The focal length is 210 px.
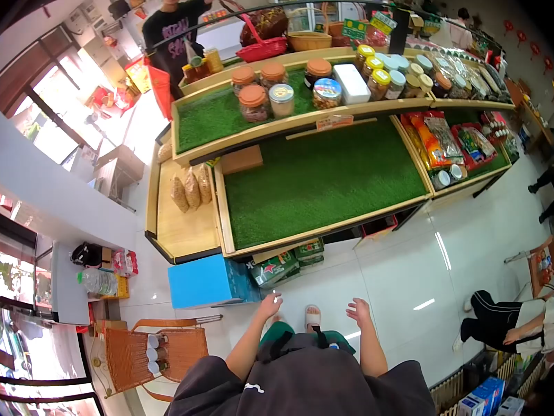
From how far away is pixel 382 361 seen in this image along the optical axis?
405 millimetres

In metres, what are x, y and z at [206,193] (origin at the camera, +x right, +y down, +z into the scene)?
(-0.390, -0.082, 1.145)

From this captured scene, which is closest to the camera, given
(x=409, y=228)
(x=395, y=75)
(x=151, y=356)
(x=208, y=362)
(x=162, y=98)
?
(x=208, y=362)

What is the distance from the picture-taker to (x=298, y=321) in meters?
1.43

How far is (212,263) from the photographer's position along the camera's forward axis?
1.01 m

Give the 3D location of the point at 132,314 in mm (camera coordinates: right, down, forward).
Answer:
(-1482, 1073, 1610)

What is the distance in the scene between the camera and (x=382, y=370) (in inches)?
14.62

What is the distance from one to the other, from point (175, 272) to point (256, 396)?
0.92 metres

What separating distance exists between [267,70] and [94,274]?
6.663ft

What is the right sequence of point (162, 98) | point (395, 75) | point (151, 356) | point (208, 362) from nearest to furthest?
point (208, 362), point (395, 75), point (162, 98), point (151, 356)

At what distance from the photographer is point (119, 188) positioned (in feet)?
7.45

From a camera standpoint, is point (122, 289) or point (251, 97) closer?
point (251, 97)

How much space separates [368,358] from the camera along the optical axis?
1.419 feet

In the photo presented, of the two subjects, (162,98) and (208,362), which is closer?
(208,362)

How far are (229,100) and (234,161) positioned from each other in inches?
15.04

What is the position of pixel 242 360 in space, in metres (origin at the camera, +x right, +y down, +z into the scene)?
(-0.084, 0.378, 0.427)

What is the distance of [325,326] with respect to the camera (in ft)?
4.82

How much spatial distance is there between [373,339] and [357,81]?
915mm

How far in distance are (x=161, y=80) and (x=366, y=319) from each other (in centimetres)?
118.4

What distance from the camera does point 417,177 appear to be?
1.08m

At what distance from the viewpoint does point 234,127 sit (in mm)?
788

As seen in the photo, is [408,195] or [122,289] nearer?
[408,195]

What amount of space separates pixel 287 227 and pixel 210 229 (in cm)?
45.2
